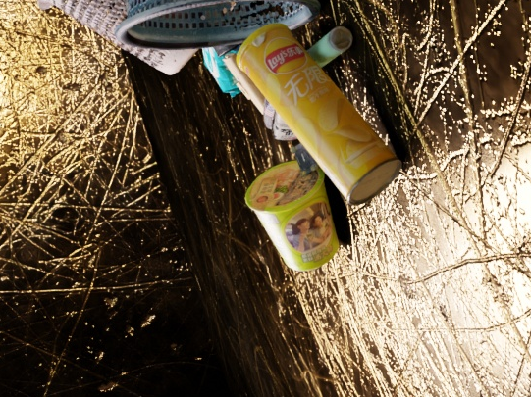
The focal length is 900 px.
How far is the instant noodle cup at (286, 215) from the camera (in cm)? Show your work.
Opposite edges: (270, 167), (330, 259)
Physical span across the line of sight ≈ 15.0 cm
Span in pixels = √((330 − 270)² + (259 − 167)²) = 110 px
Depth = focal length × physical span ÷ span in pixels = 900 × 15.0 ÷ 110 = 122.7 cm
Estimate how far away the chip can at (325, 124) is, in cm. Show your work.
Opposite edges: (252, 32), (383, 189)
Physical span across the line of sight ≈ 21.8 cm
Span in pixels = √((383 − 252)² + (189 − 32)²) = 204 px
Depth = focal length × physical span ÷ span in pixels = 900 × 21.8 ÷ 204 = 96.2 cm
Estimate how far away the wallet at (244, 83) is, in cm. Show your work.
Opposite edges: (224, 54), (264, 114)
Physical span across the line of sight ≈ 10.6 cm
Span in pixels = √((264 − 224)² + (114 − 54)²) = 72 px
Depth = focal length × physical span ÷ span in pixels = 900 × 10.6 ÷ 72 = 132.5 cm
